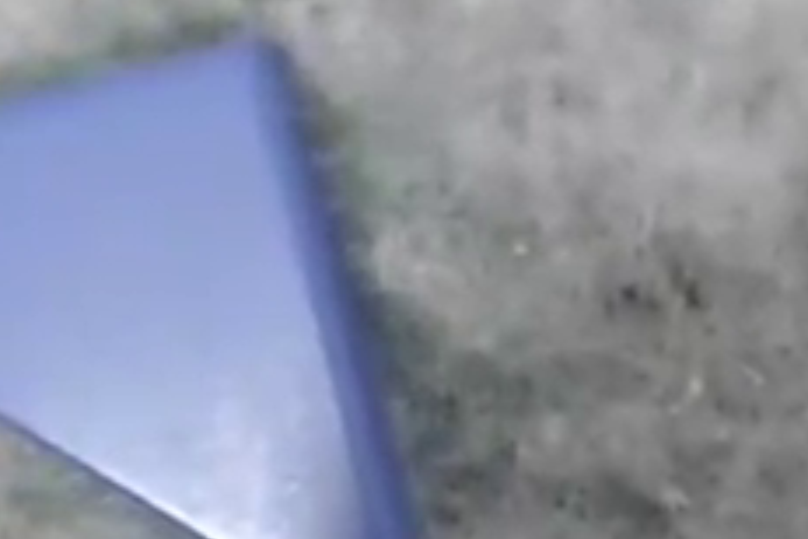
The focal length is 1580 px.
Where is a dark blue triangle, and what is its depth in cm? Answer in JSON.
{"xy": [103, 292], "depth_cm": 11.9}
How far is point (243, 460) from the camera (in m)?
0.121
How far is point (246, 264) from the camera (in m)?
0.119
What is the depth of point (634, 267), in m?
0.126
